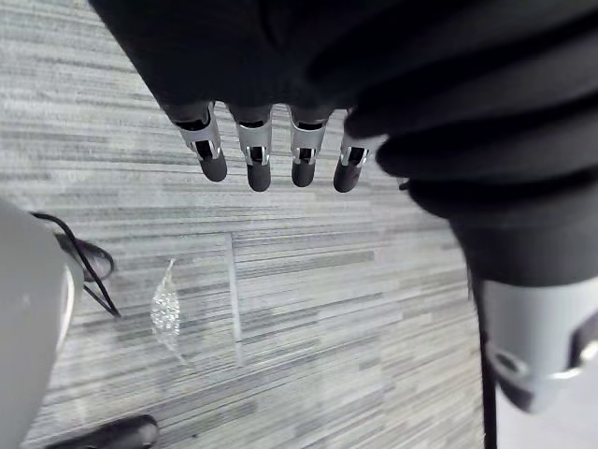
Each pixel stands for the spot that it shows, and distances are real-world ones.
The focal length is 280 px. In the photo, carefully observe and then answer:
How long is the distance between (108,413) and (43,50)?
63.8 cm

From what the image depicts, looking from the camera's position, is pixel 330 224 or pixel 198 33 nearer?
pixel 198 33

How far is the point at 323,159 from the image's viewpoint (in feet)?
2.457

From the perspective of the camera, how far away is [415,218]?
3.046 feet

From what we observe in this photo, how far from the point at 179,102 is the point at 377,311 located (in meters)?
0.821

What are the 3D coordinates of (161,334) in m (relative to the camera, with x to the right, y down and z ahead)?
(-0.279, 0.194, 0.543)

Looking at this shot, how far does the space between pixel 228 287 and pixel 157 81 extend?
567mm

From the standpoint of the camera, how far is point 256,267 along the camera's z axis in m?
0.644

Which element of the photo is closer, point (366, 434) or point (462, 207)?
point (462, 207)

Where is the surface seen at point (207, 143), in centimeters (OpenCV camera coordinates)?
(-5.3, -4.8, 15.3)

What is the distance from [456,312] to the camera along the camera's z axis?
1.026 m

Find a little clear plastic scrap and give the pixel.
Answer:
[166,308]

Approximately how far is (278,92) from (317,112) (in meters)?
0.032

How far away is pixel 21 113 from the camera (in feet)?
1.505

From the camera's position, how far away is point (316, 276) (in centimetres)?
72.5

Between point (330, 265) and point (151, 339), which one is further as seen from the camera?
point (330, 265)

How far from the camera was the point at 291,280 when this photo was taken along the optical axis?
0.689 m

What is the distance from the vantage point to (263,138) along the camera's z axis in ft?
0.528
